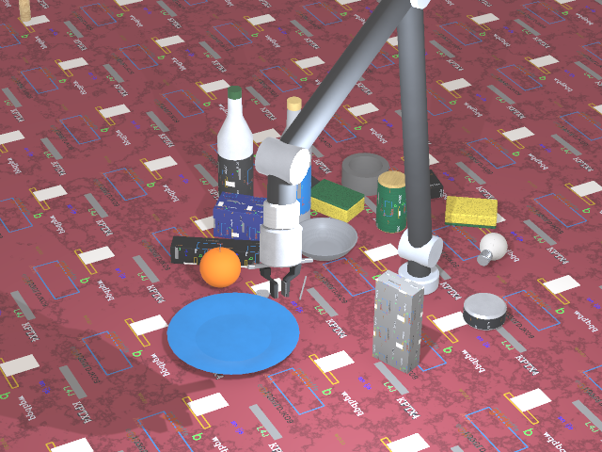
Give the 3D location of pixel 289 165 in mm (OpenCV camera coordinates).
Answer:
(-19, -100, 2587)

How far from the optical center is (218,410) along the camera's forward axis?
2900 millimetres

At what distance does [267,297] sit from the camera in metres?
3.19

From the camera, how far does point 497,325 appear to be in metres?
3.10

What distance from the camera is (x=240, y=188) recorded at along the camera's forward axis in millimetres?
3376

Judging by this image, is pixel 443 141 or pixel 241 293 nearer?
pixel 241 293

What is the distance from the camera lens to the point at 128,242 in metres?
3.34

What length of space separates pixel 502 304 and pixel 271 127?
2.859 ft

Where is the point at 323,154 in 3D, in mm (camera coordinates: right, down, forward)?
(51, -164, 3642)

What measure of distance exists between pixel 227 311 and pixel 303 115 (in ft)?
2.08

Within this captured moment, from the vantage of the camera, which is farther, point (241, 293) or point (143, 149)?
point (143, 149)

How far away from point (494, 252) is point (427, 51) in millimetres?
954

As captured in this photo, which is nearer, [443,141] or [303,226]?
[303,226]

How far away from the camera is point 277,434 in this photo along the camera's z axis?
2.85m

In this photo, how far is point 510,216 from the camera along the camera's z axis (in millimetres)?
3442

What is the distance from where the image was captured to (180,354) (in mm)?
3007

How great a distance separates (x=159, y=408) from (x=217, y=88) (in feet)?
3.93
